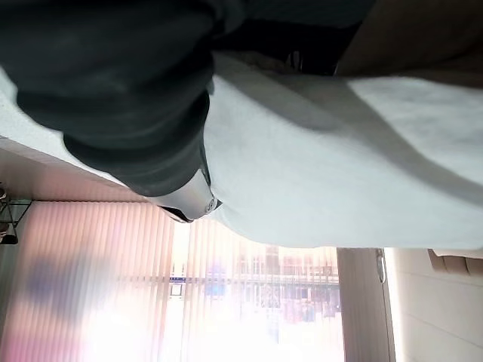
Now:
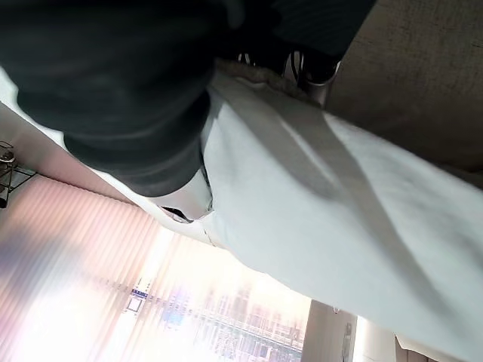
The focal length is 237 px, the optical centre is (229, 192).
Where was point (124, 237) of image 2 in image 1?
[144, 234]
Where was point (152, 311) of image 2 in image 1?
[195, 290]
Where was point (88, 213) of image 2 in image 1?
[100, 223]
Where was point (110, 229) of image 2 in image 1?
[127, 231]
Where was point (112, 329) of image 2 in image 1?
[164, 316]
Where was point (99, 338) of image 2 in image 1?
[155, 328]
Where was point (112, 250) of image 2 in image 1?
[137, 249]
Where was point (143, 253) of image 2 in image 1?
[167, 243]
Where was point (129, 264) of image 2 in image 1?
[158, 257]
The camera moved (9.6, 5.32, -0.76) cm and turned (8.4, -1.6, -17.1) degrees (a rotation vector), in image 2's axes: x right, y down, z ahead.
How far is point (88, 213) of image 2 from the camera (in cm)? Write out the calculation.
Same point in image 1: (100, 223)
Lens distortion: small
Corrected for the turn = (100, 223) rotated by (-8.4, 1.6, 17.1) degrees = (98, 219)
Shift in x = 98 - 88 = 10 px
Pixels from centre = 98 - 229 = -131 px
Depth = (focal length * move right - pixels from centre * move ahead) / shift = (237 * 9.6 - (-131) * (-0.76)) / 10 = (2275.2 - 99.56) / 10 = 2175.64 / 10 = 217.6 cm
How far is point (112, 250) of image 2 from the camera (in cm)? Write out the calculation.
Same point in image 1: (137, 249)
Lens distortion: small
Corrected for the turn = (137, 249) rotated by (-8.4, 1.6, 17.1) degrees = (123, 256)
Shift in x = 123 - 112 = 11 px
Pixels from centre = 123 - 229 = -106 px
Depth = (focal length * move right - pixels from centre * move ahead) / shift = (237 * 9.6 - (-106) * (-0.76)) / 11 = (2275.2 - 80.56) / 11 = 2194.64 / 11 = 199.5 cm
